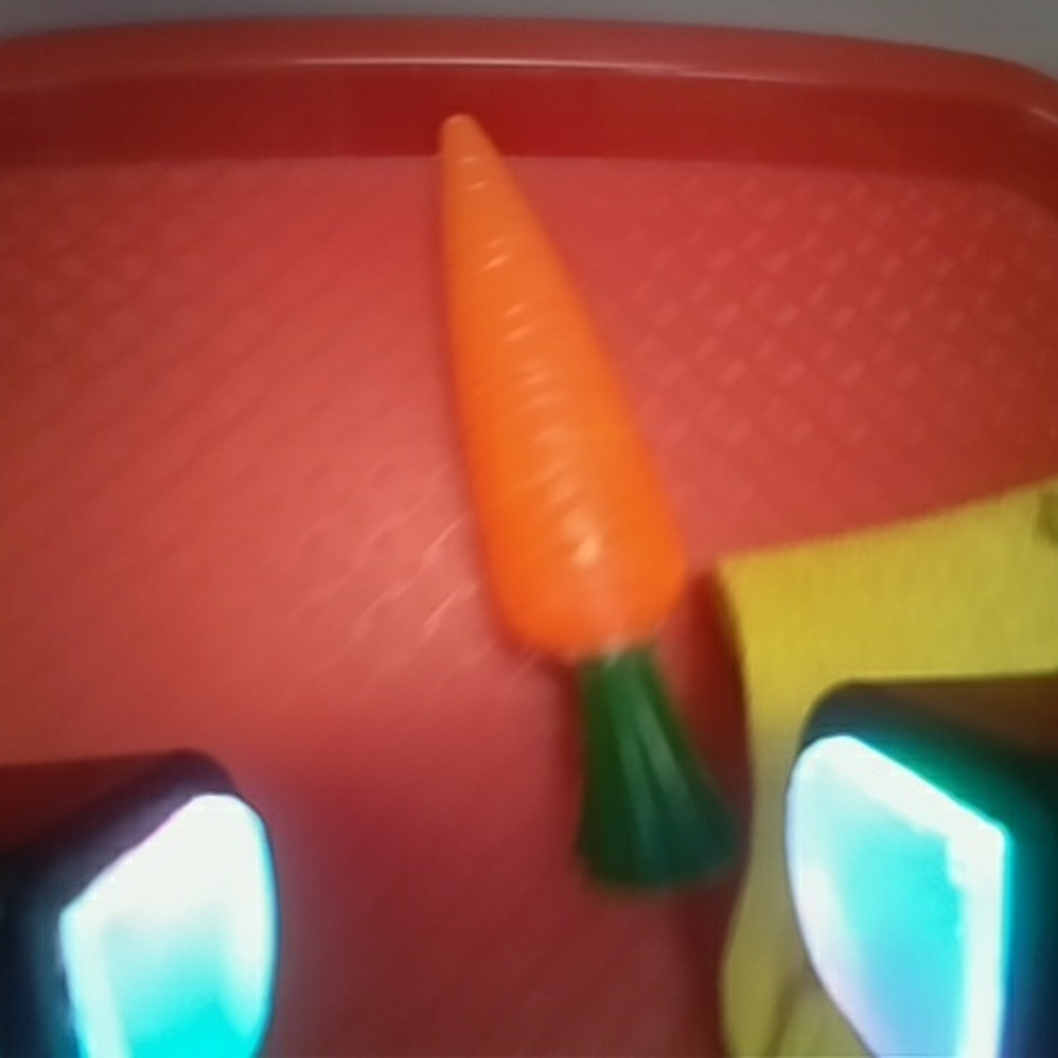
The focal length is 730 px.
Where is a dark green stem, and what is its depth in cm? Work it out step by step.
Position in the image: (644, 772)
Opposite edges: (657, 671), (657, 889)
Span in the image = 889 - 671 = 218 px
Physical span ≈ 2.8 cm
Distance = focal length · physical span / span in the image = 730 · 2.8 / 218 = 9.4 cm
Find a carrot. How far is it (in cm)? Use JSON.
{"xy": [547, 428], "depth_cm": 10.7}
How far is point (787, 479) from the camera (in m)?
0.129
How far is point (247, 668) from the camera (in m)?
0.117
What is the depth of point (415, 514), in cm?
12.4
